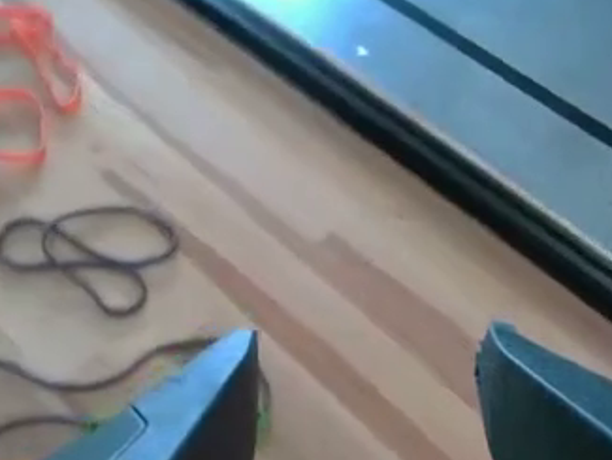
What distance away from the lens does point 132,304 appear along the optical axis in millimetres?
302

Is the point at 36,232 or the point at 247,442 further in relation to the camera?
the point at 36,232

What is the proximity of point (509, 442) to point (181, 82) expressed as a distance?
0.354m

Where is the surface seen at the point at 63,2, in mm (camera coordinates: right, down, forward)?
(-170, -159, 435)

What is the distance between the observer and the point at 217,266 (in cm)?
32.0

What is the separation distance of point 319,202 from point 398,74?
1.503 m

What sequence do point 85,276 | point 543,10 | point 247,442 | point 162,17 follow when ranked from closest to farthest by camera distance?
point 247,442 < point 85,276 < point 162,17 < point 543,10

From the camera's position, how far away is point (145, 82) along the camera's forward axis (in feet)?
1.301

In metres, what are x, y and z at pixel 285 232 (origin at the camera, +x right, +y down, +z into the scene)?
(-0.011, 0.002, 0.338)

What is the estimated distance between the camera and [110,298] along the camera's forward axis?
302mm

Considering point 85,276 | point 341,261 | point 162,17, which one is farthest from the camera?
point 162,17

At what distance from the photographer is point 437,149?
371 millimetres

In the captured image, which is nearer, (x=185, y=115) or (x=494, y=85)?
(x=185, y=115)

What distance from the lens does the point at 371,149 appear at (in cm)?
38.4

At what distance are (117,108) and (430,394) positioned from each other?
0.250 m

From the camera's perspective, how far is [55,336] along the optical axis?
0.943 feet

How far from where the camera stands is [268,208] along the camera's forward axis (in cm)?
34.7

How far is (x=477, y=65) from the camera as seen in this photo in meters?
1.841

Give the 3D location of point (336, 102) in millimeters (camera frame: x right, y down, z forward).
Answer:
(19, -81, 393)

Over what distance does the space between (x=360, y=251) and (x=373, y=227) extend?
1.9 centimetres

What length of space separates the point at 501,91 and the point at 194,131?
62.23 inches

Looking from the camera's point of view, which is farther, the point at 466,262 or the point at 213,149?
the point at 213,149

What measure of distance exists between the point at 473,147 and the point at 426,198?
132.6 centimetres
